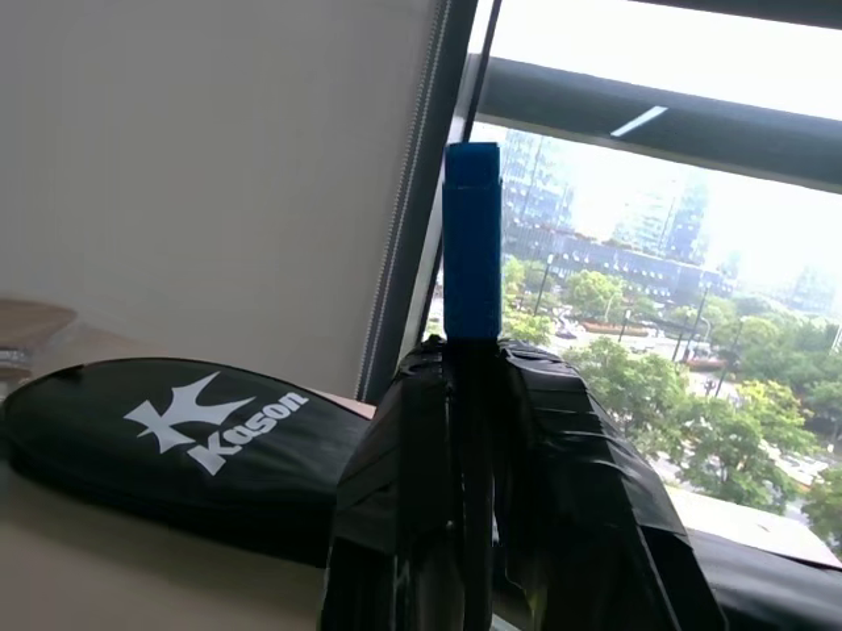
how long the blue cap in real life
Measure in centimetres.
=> 3.4
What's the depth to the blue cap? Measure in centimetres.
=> 9.1
